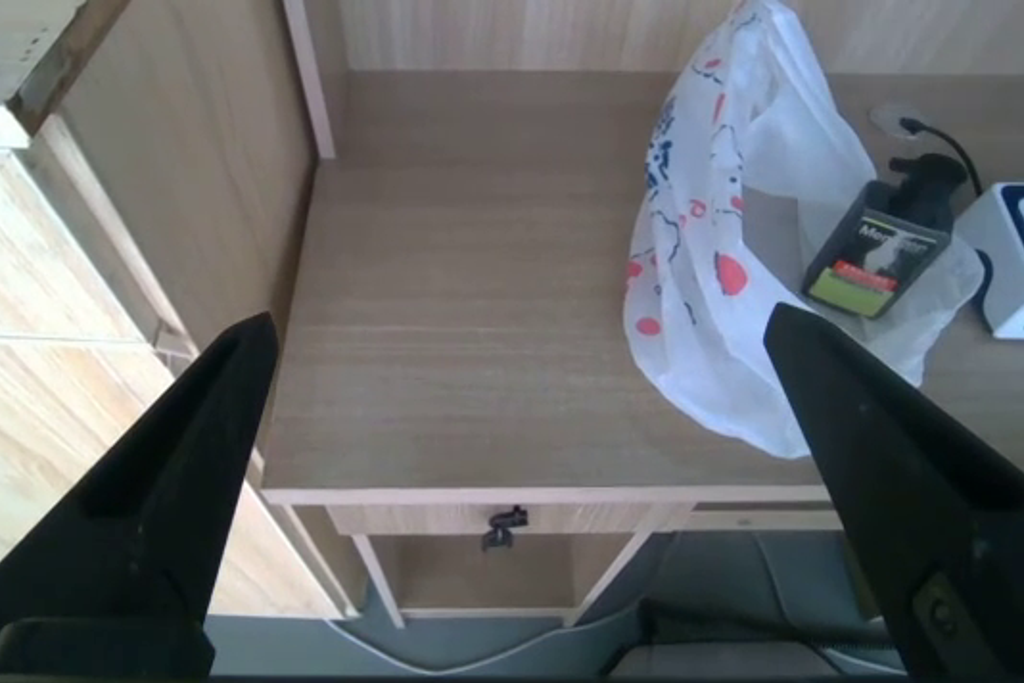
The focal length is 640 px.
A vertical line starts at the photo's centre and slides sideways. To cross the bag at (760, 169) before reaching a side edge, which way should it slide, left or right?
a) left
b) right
b
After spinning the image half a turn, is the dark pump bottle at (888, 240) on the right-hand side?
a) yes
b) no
b
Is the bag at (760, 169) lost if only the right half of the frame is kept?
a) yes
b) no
b
